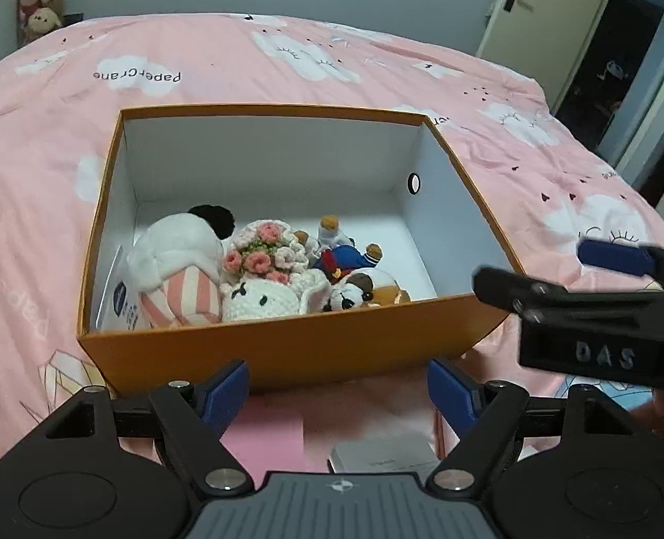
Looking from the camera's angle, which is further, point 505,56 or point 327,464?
point 505,56

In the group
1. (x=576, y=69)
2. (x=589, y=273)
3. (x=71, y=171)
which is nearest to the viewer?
(x=71, y=171)

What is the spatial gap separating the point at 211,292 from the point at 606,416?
9.55 inches

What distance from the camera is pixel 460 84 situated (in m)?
0.96

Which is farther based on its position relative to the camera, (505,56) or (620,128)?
(620,128)

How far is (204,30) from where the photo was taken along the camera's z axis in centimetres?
67.0

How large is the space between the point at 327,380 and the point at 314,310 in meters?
0.06

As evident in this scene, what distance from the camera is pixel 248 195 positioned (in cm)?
40.3

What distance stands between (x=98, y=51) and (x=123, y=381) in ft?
2.22

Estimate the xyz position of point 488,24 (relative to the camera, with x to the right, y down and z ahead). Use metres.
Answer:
(0.907, -1.449, 1.821)

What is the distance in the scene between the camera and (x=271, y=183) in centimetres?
39.8

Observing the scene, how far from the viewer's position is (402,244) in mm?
410

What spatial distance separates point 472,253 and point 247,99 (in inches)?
17.05

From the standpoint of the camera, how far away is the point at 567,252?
402 mm

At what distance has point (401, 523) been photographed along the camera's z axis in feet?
0.16

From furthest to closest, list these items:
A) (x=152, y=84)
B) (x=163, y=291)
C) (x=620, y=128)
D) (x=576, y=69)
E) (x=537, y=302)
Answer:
(x=620, y=128) → (x=576, y=69) → (x=152, y=84) → (x=163, y=291) → (x=537, y=302)

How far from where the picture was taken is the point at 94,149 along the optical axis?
343mm

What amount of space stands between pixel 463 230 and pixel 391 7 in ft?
6.48

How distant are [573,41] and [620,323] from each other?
2.71 meters

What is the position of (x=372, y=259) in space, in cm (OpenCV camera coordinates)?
(3.4, -0.8, 32.8)

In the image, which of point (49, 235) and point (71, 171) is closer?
point (49, 235)

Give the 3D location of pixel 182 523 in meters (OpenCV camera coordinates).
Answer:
(-0.023, 0.039, 0.047)

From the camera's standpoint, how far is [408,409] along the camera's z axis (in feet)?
0.97
